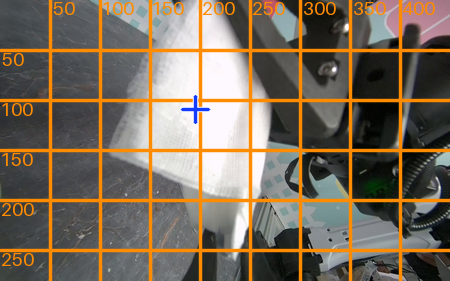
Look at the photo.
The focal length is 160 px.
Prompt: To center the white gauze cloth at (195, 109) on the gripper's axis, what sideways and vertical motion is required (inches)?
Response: 0 inches to the left; 3 inches up.

